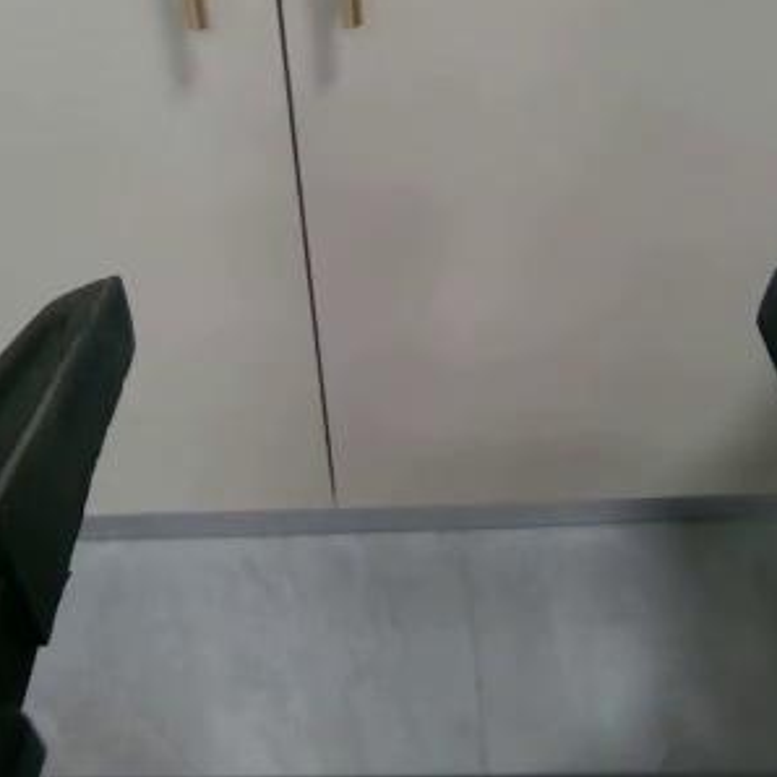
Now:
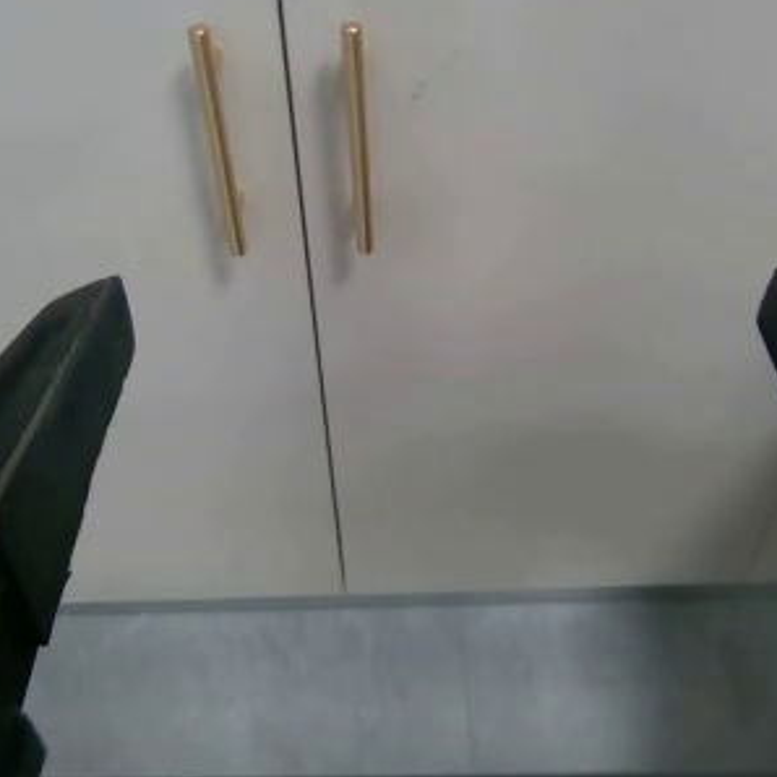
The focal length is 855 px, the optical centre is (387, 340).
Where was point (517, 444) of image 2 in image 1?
[530, 311]
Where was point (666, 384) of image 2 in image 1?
[703, 231]
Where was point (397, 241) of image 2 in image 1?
[390, 23]
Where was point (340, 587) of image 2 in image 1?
[331, 501]
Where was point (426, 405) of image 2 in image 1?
[426, 257]
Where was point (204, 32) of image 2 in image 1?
out of view
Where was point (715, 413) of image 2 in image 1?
[758, 271]
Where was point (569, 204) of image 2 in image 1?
out of view
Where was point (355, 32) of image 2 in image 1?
out of view
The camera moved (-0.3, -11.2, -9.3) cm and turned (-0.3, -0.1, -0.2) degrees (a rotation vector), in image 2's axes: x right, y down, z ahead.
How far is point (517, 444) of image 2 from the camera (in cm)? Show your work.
Same point in image 1: (530, 311)
Lens distortion: small
With the camera's turn undone = (530, 311) rotated by (0.3, 0.1, 0.2) degrees = (532, 307)
Disparity in y = 307 - 444 = -137 px
Pixels from centre = 307 - 340 = -33 px
Depth = (focal length · move down - pixels from centre · move ahead) / disparity = (855 · (-11.2) - (-33) · (-9.3)) / (-137) = (-9576 - 306.9) / (-137) = -9882.9 / (-137) = 72.1 cm
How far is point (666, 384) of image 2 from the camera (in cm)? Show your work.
Same point in image 1: (703, 231)
Lens distortion: small
With the camera's turn undone = (703, 231) rotated by (0.3, 0.1, 0.2) degrees = (705, 227)
Disparity in y = 227 - 384 = -157 px
Pixels from centre = 227 - 340 = -113 px
Depth = (focal length · move down - pixels from centre · move ahead) / disparity = (855 · (-11.2) - (-113) · (-9.3)) / (-157) = (-9576 - 1050.9) / (-157) = -10626.9 / (-157) = 67.7 cm
